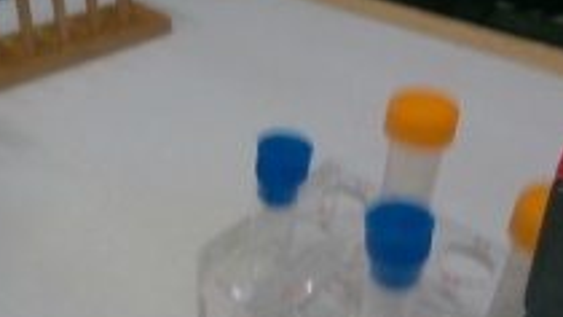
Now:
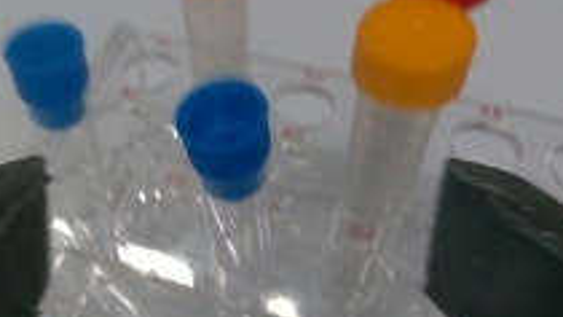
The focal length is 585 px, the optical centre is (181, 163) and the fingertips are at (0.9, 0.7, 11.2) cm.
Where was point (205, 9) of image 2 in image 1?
[404, 161]
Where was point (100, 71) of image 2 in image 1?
[311, 184]
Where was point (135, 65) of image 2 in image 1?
[332, 194]
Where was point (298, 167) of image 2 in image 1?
out of view
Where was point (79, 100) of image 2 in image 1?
[294, 192]
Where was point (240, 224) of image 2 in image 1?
out of view
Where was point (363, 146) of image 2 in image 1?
[505, 299]
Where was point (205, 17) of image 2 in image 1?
[402, 168]
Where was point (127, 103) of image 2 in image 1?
[320, 218]
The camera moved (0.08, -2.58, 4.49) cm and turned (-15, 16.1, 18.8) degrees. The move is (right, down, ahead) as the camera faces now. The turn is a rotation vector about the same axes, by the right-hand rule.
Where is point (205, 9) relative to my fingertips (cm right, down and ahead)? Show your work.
Same point in image 1: (404, 161)
Lens distortion: small
Corrected for the turn = (404, 161) rotated by (15, -16.1, -18.8) degrees = (201, -35)
Disparity in y = -35 − 9 = -44 px
Pixels from centre = -35 − 163 = -198 px
Depth = (focal length × move down − pixels from centre × move ahead) ÷ disparity = (585 × (-2.58) − (-198) × 4.49) ÷ (-44) = (-1509.3 − (-889.02)) ÷ (-44) = -620.28 ÷ (-44) = 14.1 cm
Right of the camera = (x − centre x) × depth ÷ focal length = (205 − 181) × 14.1 ÷ 585 = 0.6 cm
Down from the camera = (y − centre y) × depth ÷ focal length = (9 − 163) × 14.1 ÷ 585 = -3.7 cm
Offset = (right, down, depth) − fingertips = (0.6, -3.7, 14.1) − (0.9, 0.7, 11.2) = (-0.3, -4.4, 2.9) cm
Between the fingers? no
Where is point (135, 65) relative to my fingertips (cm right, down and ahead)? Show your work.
Same point in image 1: (332, 194)
Lens distortion: small
Corrected for the turn = (332, 194) rotated by (15, -16.1, -18.8) degrees = (145, 18)
Disparity in y = 18 − 65 = -47 px
Pixels from centre = 18 − 163 = -145 px
Depth = (focal length × move down − pixels from centre × move ahead) ÷ disparity = (585 × (-2.58) − (-145) × 4.49) ÷ (-47) = (-1509.3 − (-651.05)) ÷ (-47) = -858.25 ÷ (-47) = 18.3 cm
Right of the camera = (x − centre x) × depth ÷ focal length = (135 − 181) × 18.3 ÷ 585 = -1.4 cm
Down from the camera = (y − centre y) × depth ÷ focal length = (65 − 163) × 18.3 ÷ 585 = -3.1 cm
Offset = (right, down, depth) − fingertips = (-1.4, -3.1, 18.3) − (0.9, 0.7, 11.2) = (-2.3, -3.8, 7.1) cm
Between the fingers? no
